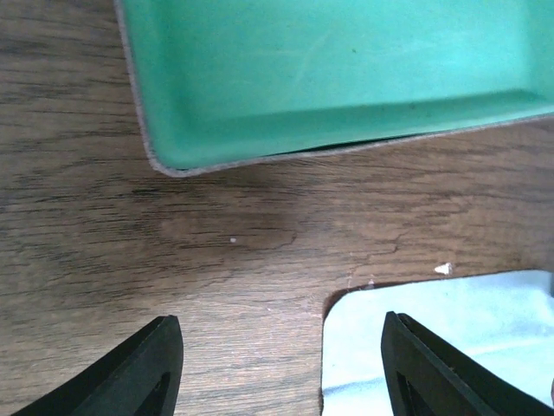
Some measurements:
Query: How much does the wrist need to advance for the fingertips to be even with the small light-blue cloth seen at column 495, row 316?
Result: About 0.053 meters along the axis.
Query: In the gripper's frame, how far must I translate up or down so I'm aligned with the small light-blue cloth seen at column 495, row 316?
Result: The gripper should go 0.042 meters down.
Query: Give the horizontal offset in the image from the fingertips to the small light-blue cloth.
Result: Close to 0.103 meters right.
